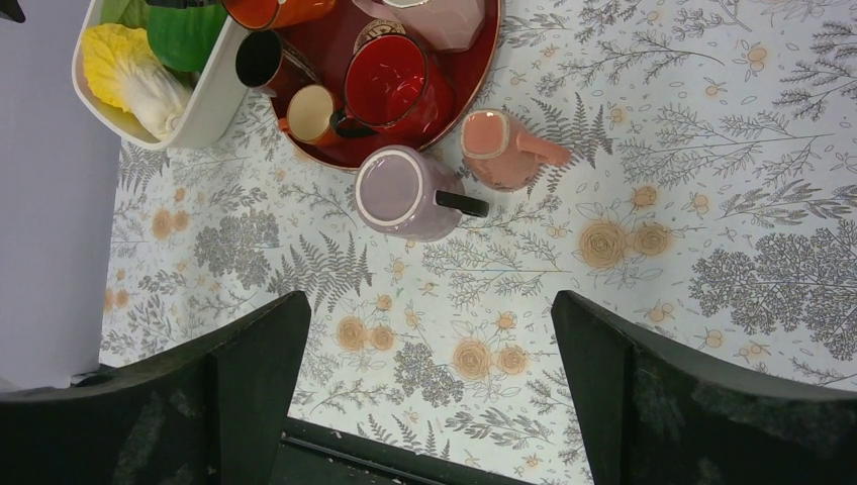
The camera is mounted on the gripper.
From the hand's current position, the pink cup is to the right.
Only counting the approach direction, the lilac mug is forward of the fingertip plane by 20.8cm.
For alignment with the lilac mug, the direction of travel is left.
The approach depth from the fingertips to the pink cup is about 21.3cm.
